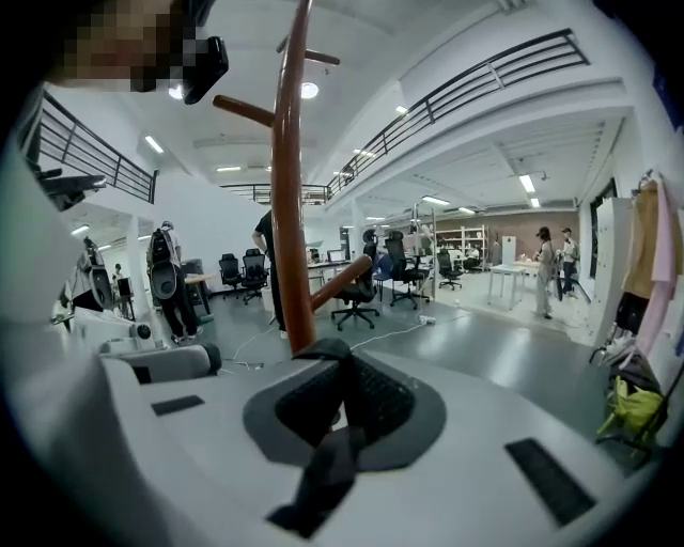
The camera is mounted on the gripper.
What depth does the camera see the surface at [446, 187] at in meters? 3.68
What is the distance between the camera and the surface at [381, 157] in meters? 3.29
How far is the pole at pixel [289, 214] from me, looking through this camera in meters? 0.15
